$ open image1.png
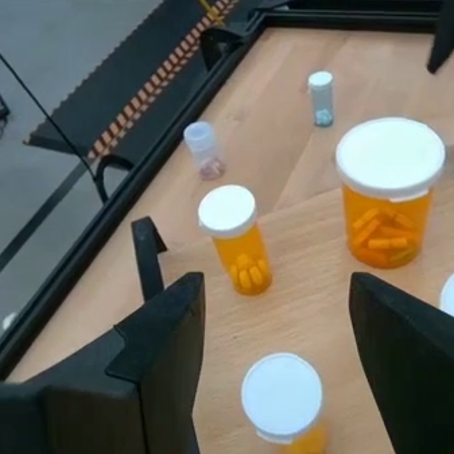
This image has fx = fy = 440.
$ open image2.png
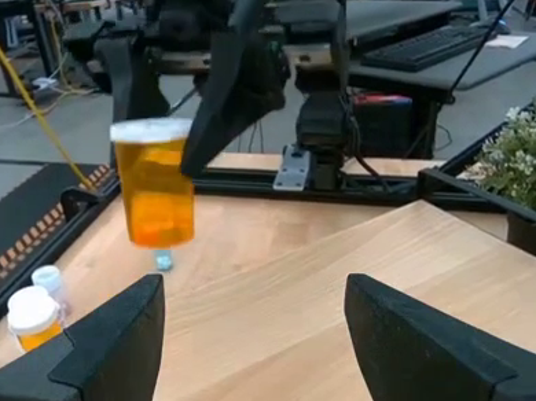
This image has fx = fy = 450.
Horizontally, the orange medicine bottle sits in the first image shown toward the right.
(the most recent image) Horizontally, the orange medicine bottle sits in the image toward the left.
